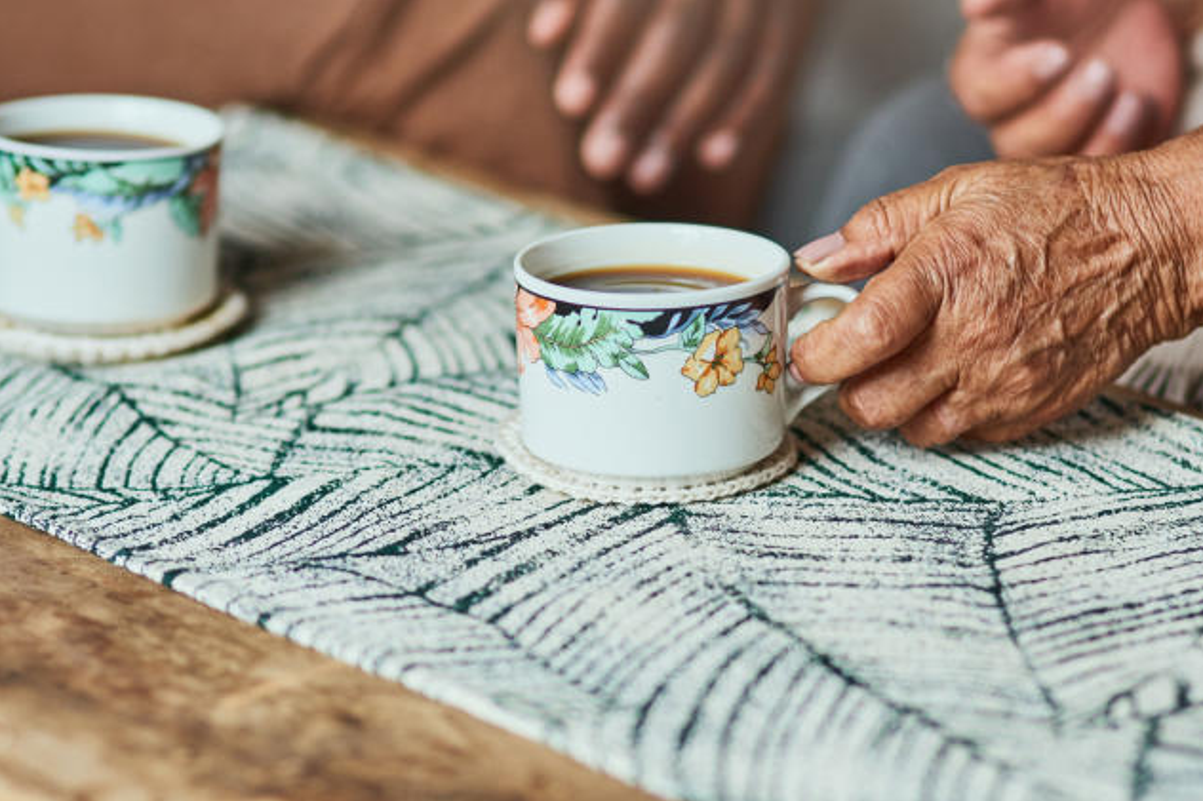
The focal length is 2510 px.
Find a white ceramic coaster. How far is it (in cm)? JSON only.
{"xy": [638, 488], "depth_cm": 79.2}
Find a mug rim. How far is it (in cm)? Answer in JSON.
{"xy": [653, 297], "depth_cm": 76.3}
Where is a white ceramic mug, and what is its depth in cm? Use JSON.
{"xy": [661, 352], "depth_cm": 77.0}
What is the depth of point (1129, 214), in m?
0.809
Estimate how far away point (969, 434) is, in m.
0.843
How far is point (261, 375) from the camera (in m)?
0.901
